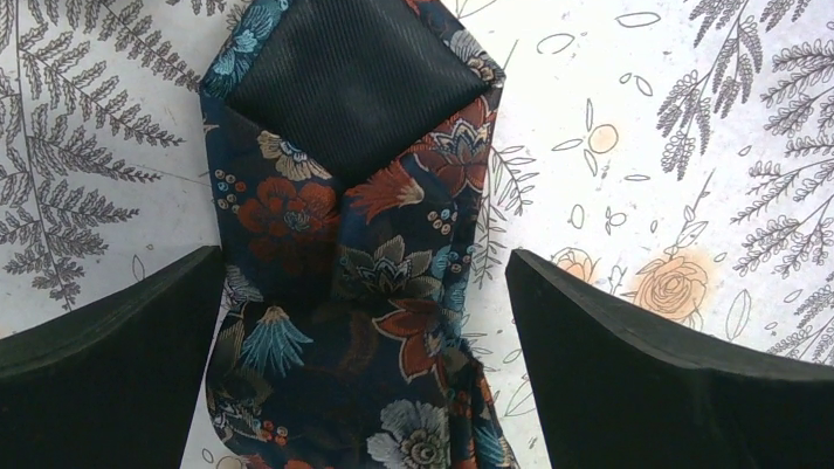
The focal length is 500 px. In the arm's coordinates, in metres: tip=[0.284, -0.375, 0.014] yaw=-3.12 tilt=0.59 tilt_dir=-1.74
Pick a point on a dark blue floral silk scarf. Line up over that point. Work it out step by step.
Dark blue floral silk scarf: at (345, 380)
Spot straight below the gripper: (367, 257)
Error right in the image ≈ -0.009 m
Error up in the image ≈ -0.014 m
Image right, in the arm's axes = (cos(yaw), sin(yaw)) = (cos(-3.12), sin(-3.12)) = (-1.000, -0.022)
Image up, in the arm's axes = (-sin(yaw), cos(yaw)) = (0.022, -1.000)
Move = error right × image right + error up × image up = -0.009 × (-1.000, -0.022) + (-0.014) × (0.022, -1.000) = (0.009, 0.014) m
Target = tip + move = (0.284, -0.375) + (0.009, 0.014) = (0.293, -0.361) m
Distance to move = √(0.009² + 0.014²) = 0.017 m
Lined up before moving (within 0.02 m)? 0.017 < 0.02, so yes
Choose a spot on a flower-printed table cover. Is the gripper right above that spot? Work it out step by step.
Flower-printed table cover: at (669, 21)
Spot straight below the gripper: (367, 257)
Error right in the image ≈ 0.087 m
Error up in the image ≈ 0.067 m
Image right, in the arm's axes = (cos(yaw), sin(yaw)) = (cos(-3.12), sin(-3.12)) = (-1.000, -0.022)
Image up, in the arm's axes = (-sin(yaw), cos(yaw)) = (0.022, -1.000)
Move = error right × image right + error up × image up = 0.087 × (-1.000, -0.022) + 0.067 × (0.022, -1.000) = (-0.086, -0.069) m
Target = tip + move = (0.284, -0.375) + (-0.086, -0.069) = (0.198, -0.444) m
Distance to move = √((-0.086)² + (-0.069)²) = 0.110 m
Lined up (within 0.02 m)? 0.110 ≥ 0.02, so no
